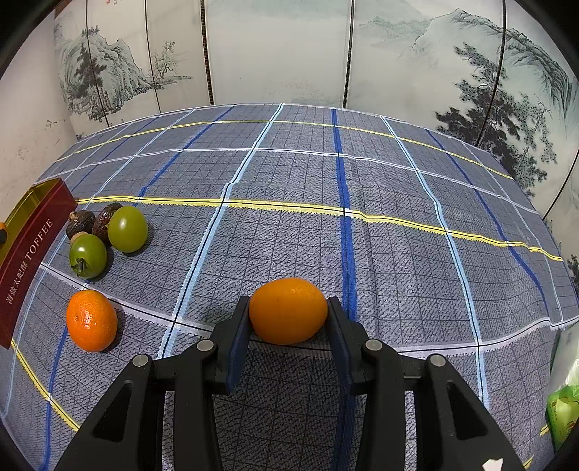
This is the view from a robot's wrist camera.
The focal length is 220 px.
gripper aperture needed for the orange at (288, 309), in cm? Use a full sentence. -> The orange at (288, 309) has a width of 3.7 cm.
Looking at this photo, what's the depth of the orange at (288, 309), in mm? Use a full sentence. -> The distance between the lens and the orange at (288, 309) is 96 mm.
